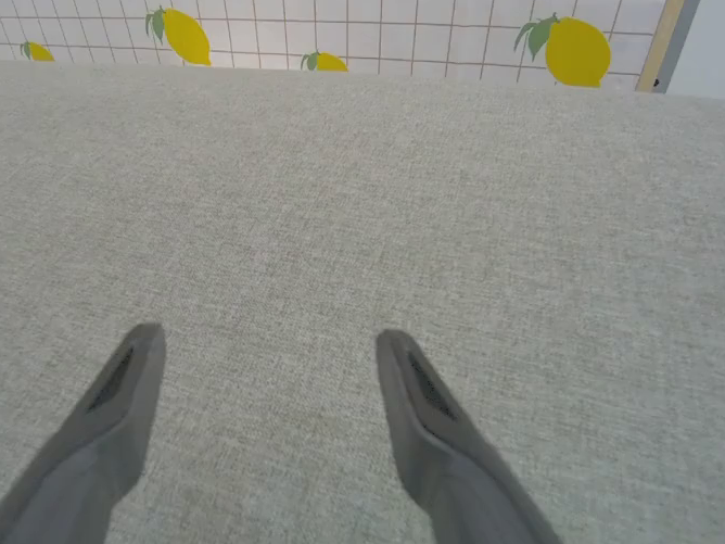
1. What distance is the spot at <245, 98> from the camera at? I need it in centimeters.
Approximately 29.9 centimeters.
2. If I'm looking through this camera, how far away is the spot at <335, 39>? I need it in centimeters.
Approximately 81.0 centimeters.
3. Ranking the spot at <244, 345> and the spot at <388, 180> by distance from the camera, which comes out farther?
The spot at <388, 180>.
